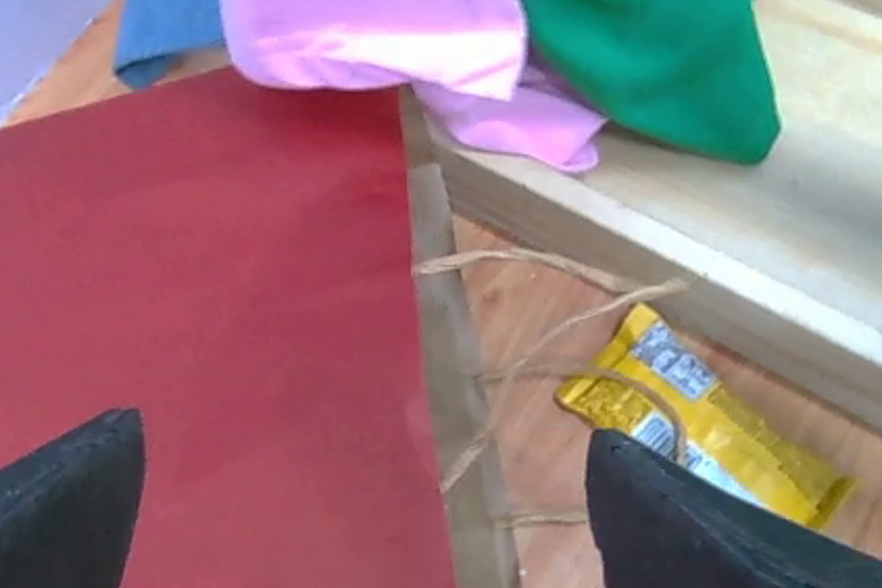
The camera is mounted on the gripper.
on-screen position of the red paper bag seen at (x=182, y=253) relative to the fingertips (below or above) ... above
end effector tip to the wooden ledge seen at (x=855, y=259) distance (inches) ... 14.1
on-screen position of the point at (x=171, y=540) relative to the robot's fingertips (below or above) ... below
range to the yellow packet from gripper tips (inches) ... 10.6
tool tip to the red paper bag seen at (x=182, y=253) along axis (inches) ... 5.0
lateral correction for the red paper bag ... left
